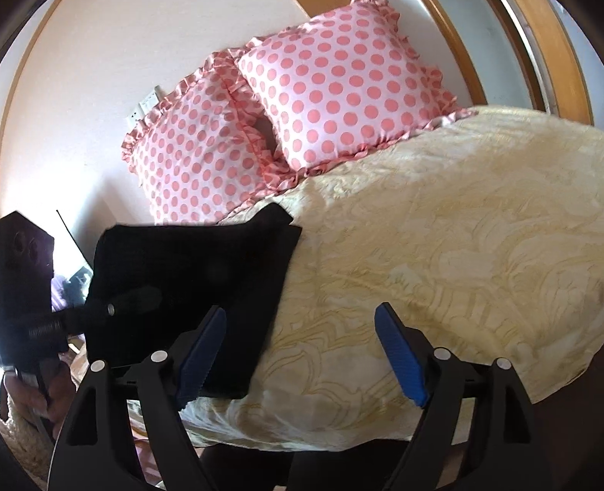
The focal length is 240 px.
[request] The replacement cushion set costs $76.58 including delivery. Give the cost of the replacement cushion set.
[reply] $76.58
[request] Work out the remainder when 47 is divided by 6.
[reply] The remainder is 5.
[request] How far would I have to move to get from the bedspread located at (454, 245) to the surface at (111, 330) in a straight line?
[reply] 24.3cm
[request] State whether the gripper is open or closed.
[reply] Open
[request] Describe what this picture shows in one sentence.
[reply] A bed with a cream patterned cover and two pink polka-dot pillows with ruffled edges, with a black cloth hanging at its left side and dark gripper fingers in the foreground.
